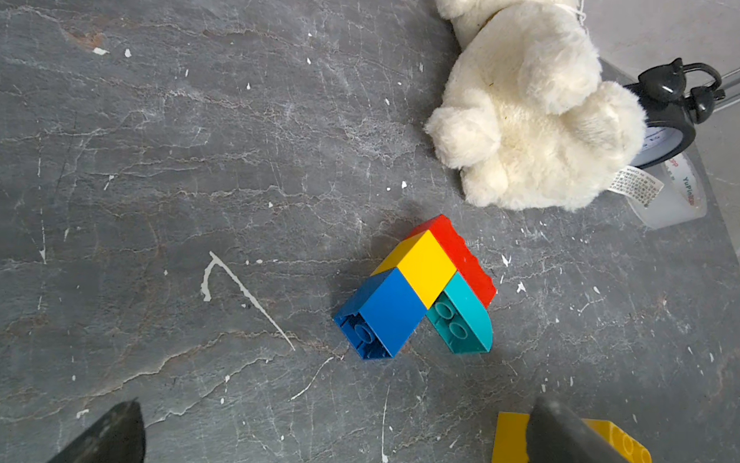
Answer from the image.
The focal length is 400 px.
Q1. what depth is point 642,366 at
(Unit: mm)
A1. 415 millimeters

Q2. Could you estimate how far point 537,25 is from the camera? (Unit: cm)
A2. 29.3 centimeters

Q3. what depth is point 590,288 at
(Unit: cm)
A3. 40.7 centimeters

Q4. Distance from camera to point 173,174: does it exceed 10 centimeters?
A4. yep

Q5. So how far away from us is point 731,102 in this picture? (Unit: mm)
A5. 701 millimeters

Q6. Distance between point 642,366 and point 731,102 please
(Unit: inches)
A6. 21.6 inches

